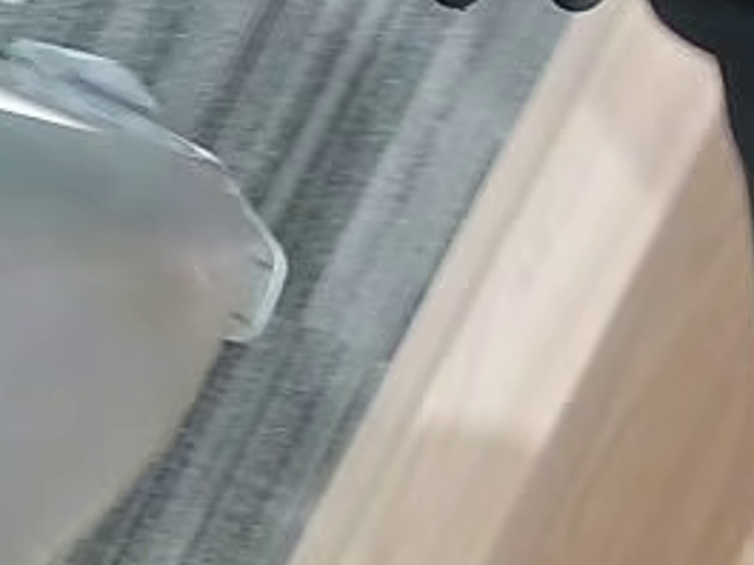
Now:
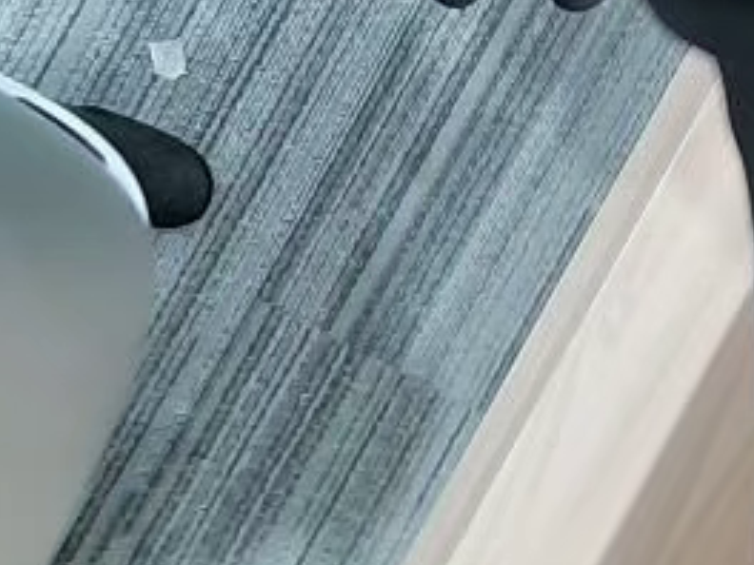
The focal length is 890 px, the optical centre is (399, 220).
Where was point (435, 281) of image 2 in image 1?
[336, 226]
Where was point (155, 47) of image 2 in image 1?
out of view
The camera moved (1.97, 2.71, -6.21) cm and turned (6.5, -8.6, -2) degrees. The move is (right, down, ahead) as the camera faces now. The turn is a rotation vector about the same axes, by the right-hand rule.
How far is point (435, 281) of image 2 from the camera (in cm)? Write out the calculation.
Same point in image 1: (336, 226)
Lens distortion: small
Without the rotation = (336, 226) rotated by (-6.5, 8.6, 2) degrees = (468, 328)
Parallax in y = 328 - 281 = 47 px
Pixels from centre = 328 - 220 = 108 px
Depth = (focal length · move down - pixels from centre · move ahead) / parallax = (890 · 2.71 - 108 · (-6.21)) / 47 = (2411.9 - (-670.68)) / 47 = 3082.58 / 47 = 65.6 cm
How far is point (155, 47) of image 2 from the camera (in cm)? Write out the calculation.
Same point in image 1: out of view, so can't triangulate
Estimated depth ≈ 59.9 cm
